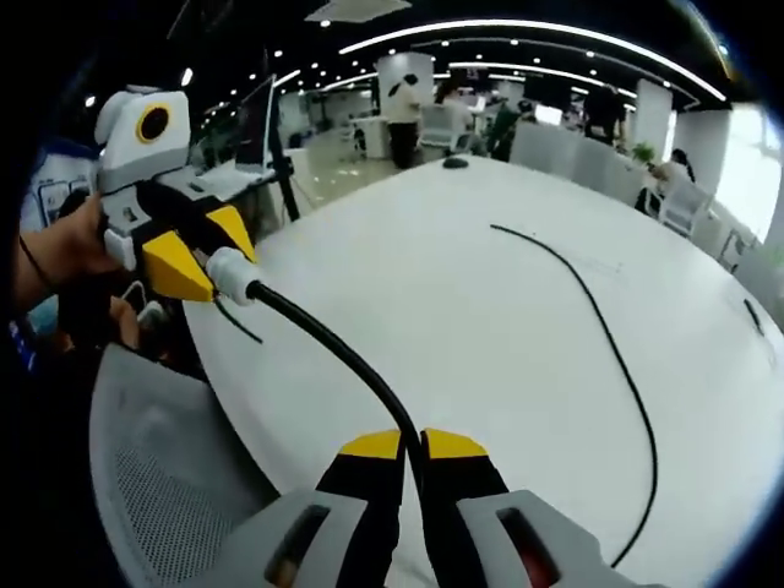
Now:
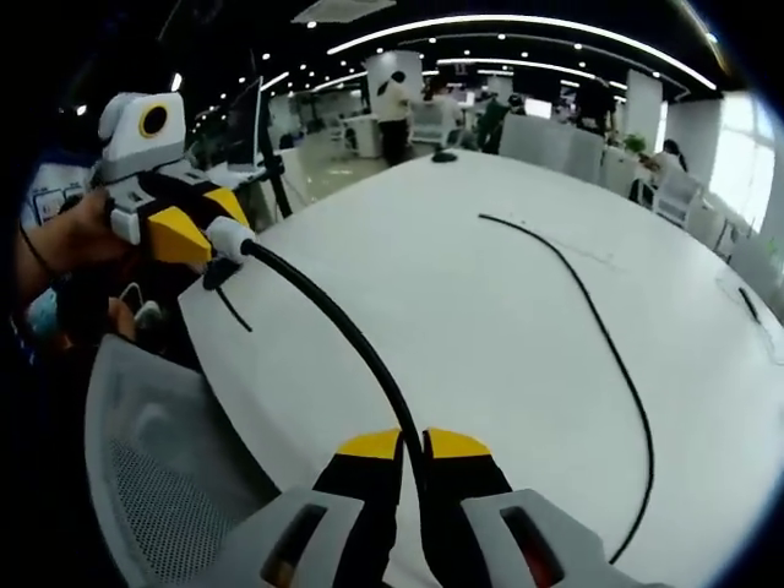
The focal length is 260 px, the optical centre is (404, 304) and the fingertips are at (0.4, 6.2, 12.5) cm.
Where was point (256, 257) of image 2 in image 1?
[261, 300]
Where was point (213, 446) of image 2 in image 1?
[217, 450]
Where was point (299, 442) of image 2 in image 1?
[297, 452]
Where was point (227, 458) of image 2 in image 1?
[230, 461]
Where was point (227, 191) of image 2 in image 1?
[231, 209]
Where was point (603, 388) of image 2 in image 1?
[608, 398]
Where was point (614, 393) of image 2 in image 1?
[618, 401]
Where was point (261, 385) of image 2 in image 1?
[268, 399]
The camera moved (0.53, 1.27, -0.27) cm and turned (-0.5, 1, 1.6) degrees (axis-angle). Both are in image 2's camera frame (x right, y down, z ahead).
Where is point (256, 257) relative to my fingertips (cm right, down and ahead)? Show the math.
In image 1: (261, 300)
Lens distortion: too large to triangulate
Depth: about 10.4 cm
Right of the camera: about -6.8 cm
Down from the camera: about -2.2 cm
From the fingertips = (right, down, depth) - fingertips = (-6.8, -2.2, 10.4) - (0.4, 6.2, 12.5) = (-7.2, -8.4, -2.1) cm
Between the fingers? no
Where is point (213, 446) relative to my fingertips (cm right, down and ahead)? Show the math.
In image 1: (217, 450)
Lens distortion: too large to triangulate
Depth: about 20.1 cm
Right of the camera: about -21.5 cm
Down from the camera: about 16.0 cm
From the fingertips = (right, down, depth) - fingertips = (-21.5, 16.0, 20.1) - (0.4, 6.2, 12.5) = (-21.9, 9.8, 7.6) cm
Between the fingers? no
